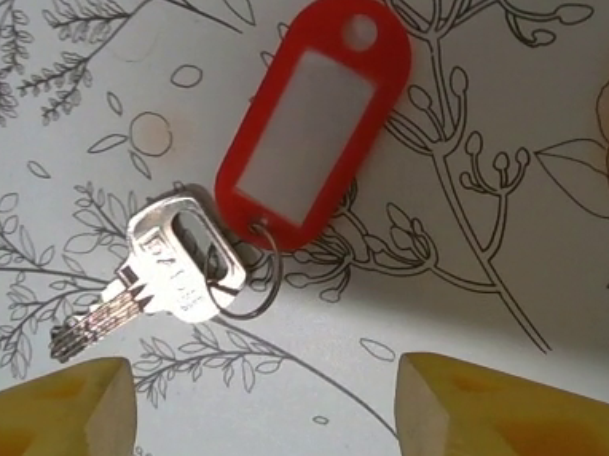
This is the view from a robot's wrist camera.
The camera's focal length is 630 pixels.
Input: Imagine showing someone this image flipped left-to-right; which object would they see farther right, the key at 163,278 or the tag at 319,125?
Output: the key
Input: Pushing the key at 163,278 from its right side in the image, would it travel toward the middle or the edge of the photo?
Output: the edge
Input: With a dark bar growing down from the image's top, would the key at 163,278 stay uncovered longer than the tag at 319,125?
Output: yes
